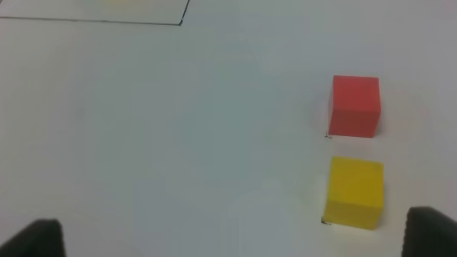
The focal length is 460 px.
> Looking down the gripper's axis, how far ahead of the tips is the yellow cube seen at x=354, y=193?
About 20.2 centimeters
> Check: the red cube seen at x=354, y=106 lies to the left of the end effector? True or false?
False
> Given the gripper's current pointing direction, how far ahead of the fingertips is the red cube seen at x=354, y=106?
About 27.4 centimeters
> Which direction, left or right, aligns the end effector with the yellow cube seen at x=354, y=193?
Right
